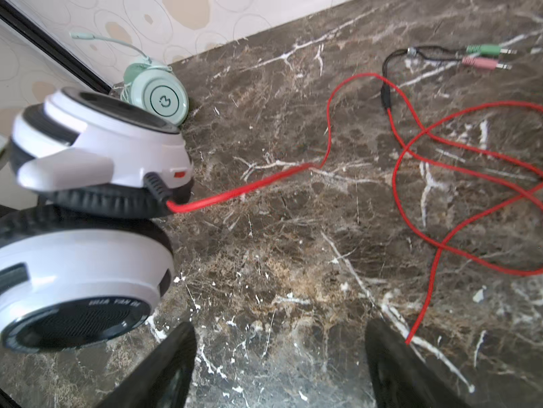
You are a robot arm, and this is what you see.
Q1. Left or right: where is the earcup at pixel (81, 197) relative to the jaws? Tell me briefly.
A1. Hmm, left.

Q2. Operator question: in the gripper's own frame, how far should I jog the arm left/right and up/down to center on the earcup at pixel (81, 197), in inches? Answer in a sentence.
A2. Move the gripper 4.2 inches left and 1.3 inches up.

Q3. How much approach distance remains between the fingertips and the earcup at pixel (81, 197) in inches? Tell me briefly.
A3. 2.0 inches forward.

